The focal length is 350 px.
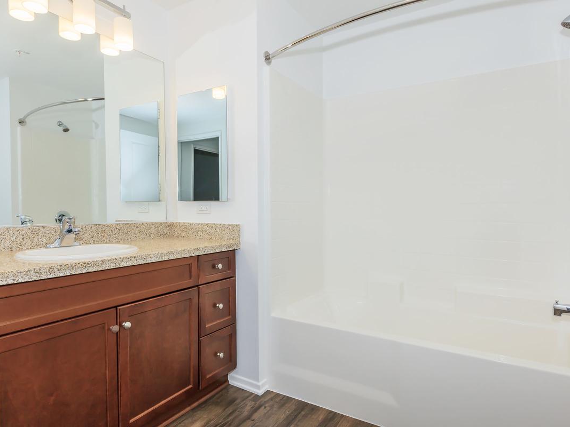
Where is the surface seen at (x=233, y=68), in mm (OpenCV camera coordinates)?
(-325, -910, 2186)

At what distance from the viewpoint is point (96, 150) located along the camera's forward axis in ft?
6.71

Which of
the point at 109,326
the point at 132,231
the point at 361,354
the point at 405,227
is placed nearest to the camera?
the point at 109,326

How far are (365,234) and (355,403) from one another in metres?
1.25

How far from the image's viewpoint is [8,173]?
1659mm

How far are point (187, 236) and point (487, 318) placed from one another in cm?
200

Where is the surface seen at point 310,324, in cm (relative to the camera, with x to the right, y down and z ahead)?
(15, 64, 203)

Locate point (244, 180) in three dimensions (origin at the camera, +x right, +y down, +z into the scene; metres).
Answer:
(-0.25, -0.21, 2.16)

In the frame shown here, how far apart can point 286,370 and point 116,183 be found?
5.11 feet

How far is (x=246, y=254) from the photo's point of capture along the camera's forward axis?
84.9 inches

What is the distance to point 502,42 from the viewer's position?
2275mm

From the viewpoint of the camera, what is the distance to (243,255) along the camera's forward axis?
7.11ft

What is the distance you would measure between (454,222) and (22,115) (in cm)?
261

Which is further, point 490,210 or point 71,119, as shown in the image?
point 490,210

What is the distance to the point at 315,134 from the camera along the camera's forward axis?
280 cm

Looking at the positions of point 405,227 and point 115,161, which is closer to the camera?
point 115,161

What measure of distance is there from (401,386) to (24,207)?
6.79 ft

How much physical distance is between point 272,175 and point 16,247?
4.60ft

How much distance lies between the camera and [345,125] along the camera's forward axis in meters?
2.84

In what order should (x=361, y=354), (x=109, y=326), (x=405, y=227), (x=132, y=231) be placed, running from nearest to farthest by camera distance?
1. (x=109, y=326)
2. (x=361, y=354)
3. (x=132, y=231)
4. (x=405, y=227)

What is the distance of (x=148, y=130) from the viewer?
7.81 feet

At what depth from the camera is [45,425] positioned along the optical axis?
124 centimetres

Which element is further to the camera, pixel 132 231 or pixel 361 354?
pixel 132 231
